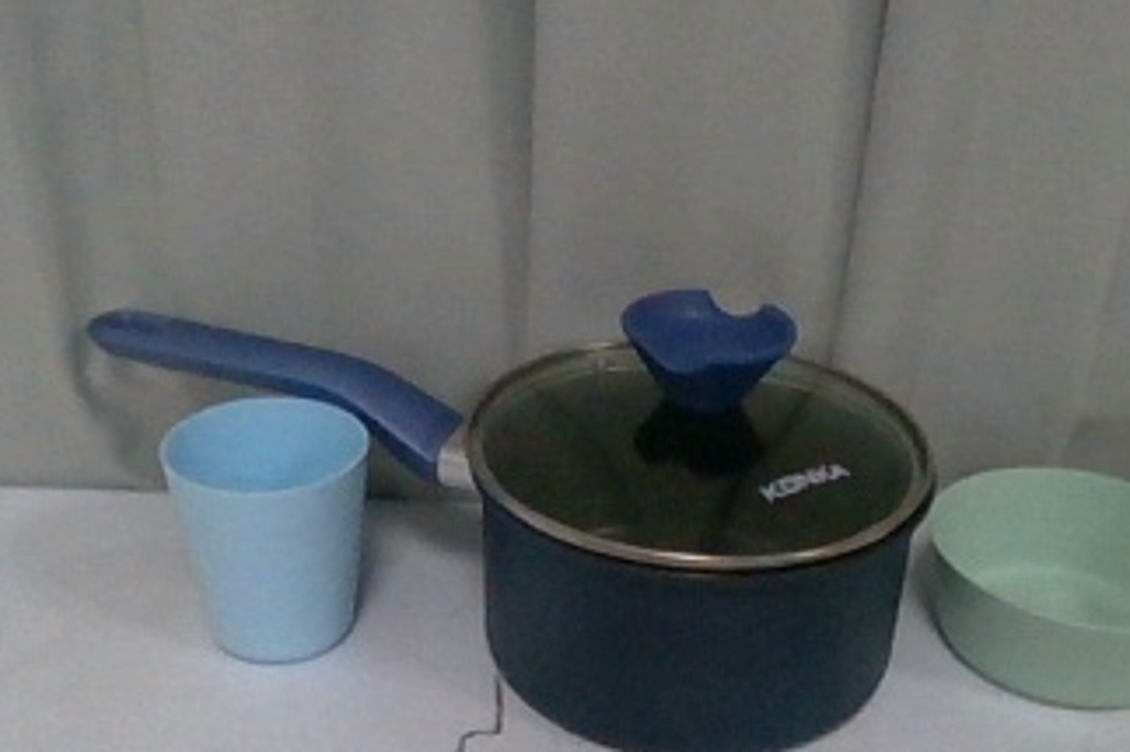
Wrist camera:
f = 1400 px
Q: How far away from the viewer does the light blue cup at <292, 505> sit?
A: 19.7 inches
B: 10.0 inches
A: A: 19.7 inches
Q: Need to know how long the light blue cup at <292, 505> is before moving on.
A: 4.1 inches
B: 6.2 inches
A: A: 4.1 inches
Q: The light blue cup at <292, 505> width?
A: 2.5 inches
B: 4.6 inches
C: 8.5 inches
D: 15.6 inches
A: A: 2.5 inches
